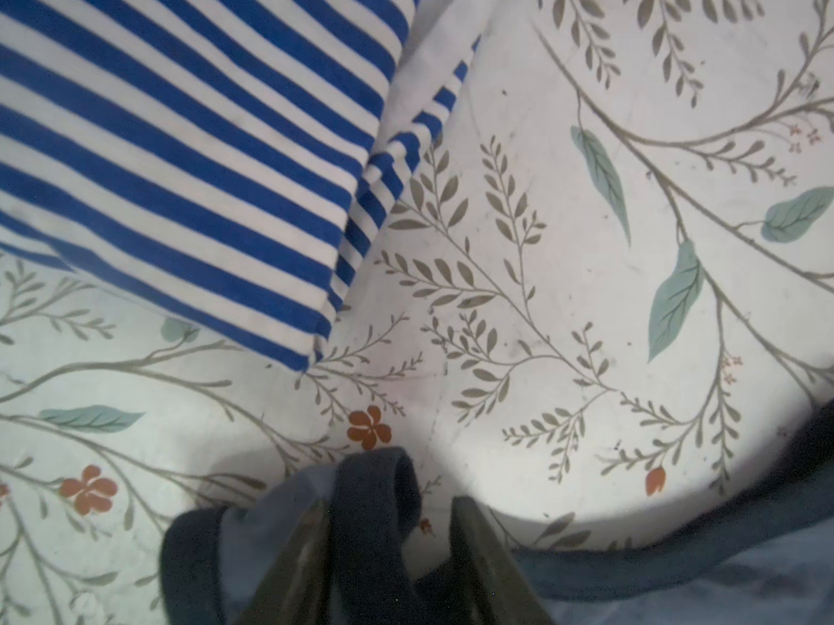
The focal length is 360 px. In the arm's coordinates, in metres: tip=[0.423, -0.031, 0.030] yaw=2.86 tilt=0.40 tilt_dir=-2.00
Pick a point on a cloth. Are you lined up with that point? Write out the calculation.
Cloth: pixel (788, 562)
Where the gripper would land: (391, 471)
Error right in the picture ≈ 0.139 m
Error up in the picture ≈ -0.033 m
Picture right, in the arm's axes = (cos(yaw), sin(yaw)) = (cos(2.86), sin(2.86)) = (-0.961, 0.278)
Picture up, in the arm's axes = (-sin(yaw), cos(yaw)) = (-0.278, -0.961)
Move = error right · picture right + error up · picture up = 0.139 · (-0.961, 0.278) + (-0.033) · (-0.278, -0.961) = (-0.124, 0.070) m
Target = tip + move = (0.423, -0.031) + (-0.124, 0.070) = (0.299, 0.039) m
Length of the move = √((-0.124)² + 0.070²) = 0.142 m
Lined up (within 0.02 m)? 0.142 ≥ 0.02, so no
